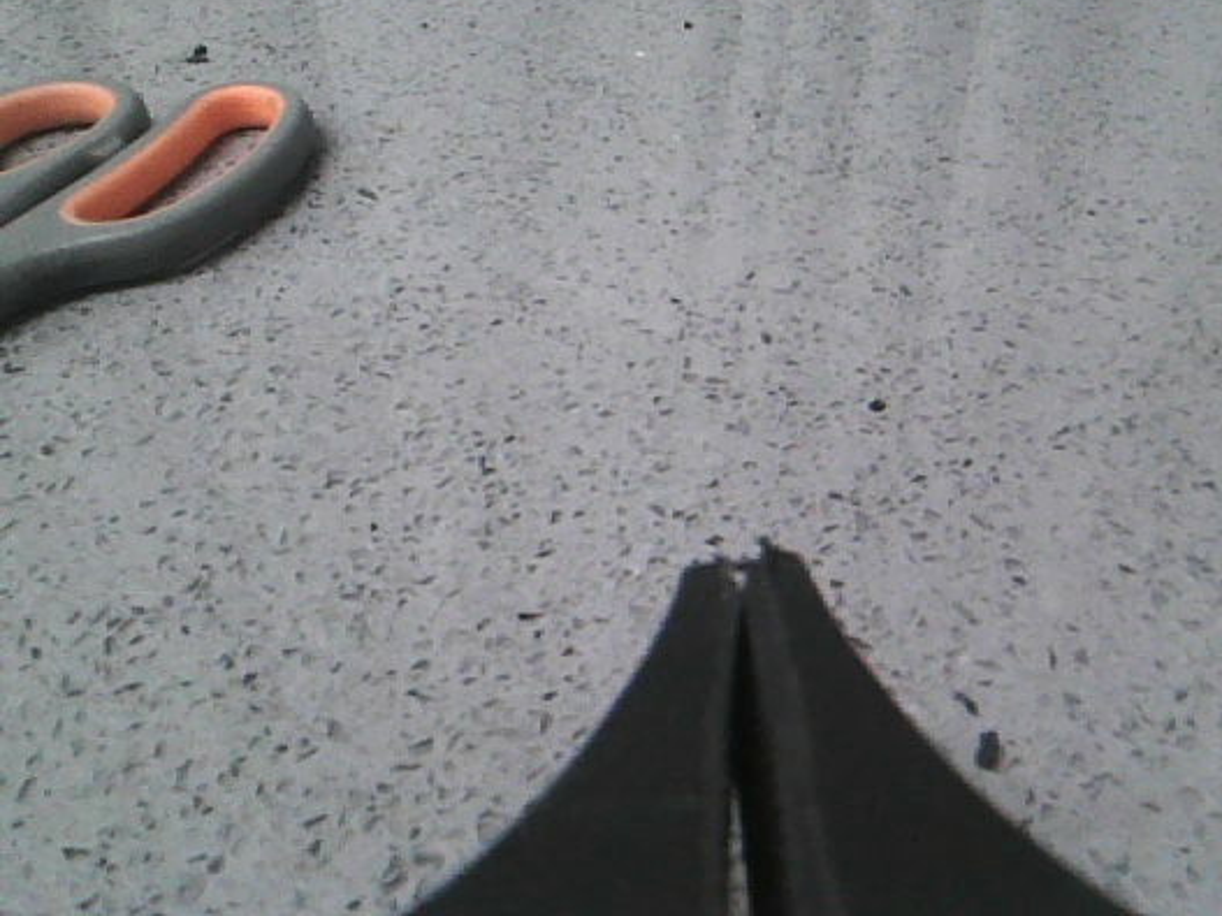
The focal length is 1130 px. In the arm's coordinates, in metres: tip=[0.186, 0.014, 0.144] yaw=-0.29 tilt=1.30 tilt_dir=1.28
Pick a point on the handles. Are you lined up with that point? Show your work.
Handles: at (137, 198)
Where the gripper would land if lowered vertically: (760, 847)
Gap right in the image ≈ -0.130 m
Gap up in the image ≈ 0.144 m
Image right, in the arm's axes = (cos(yaw), sin(yaw)) = (cos(-0.29), sin(-0.29)) = (0.958, -0.286)
Image up, in the arm's axes = (-sin(yaw), cos(yaw)) = (0.286, 0.958)
Move = gap right × image right + gap up × image up = -0.130 × (0.958, -0.286) + 0.144 × (0.286, 0.958) = (-0.083, 0.175) m
New position = tip + move = (0.186, 0.014) + (-0.083, 0.175) = (0.103, 0.189) m
Length of the move = √((-0.083)² + 0.175²) = 0.194 m
Lined up (within 0.02 m)? 0.194 ≥ 0.02, so no
